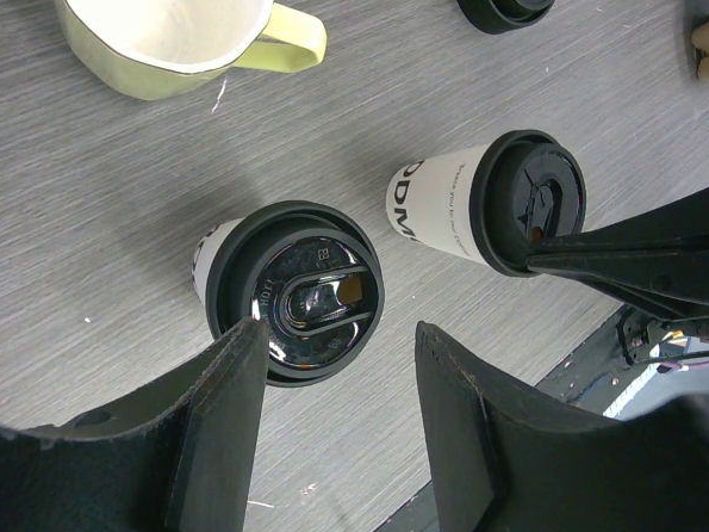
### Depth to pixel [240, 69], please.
29.9 cm

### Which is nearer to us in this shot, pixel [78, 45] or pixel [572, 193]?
pixel [78, 45]

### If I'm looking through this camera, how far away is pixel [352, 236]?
21.5 cm

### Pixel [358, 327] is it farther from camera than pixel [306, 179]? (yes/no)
no

